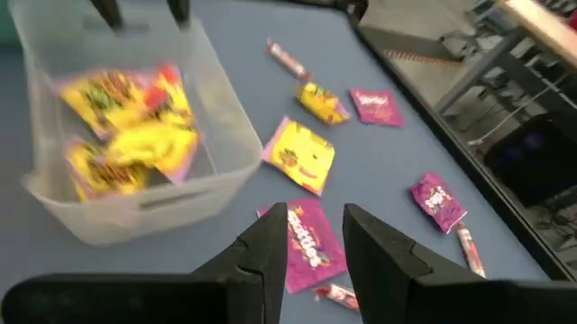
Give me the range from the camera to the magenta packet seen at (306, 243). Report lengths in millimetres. Somewhere near 278 mm.
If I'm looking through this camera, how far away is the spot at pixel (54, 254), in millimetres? Somewhere near 203 mm.
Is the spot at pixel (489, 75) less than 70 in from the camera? nope
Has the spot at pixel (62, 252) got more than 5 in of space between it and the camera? yep
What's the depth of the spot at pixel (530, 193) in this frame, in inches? I'd estimate 80.7 in.
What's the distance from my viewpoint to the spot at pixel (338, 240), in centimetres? Around 29.6 cm.
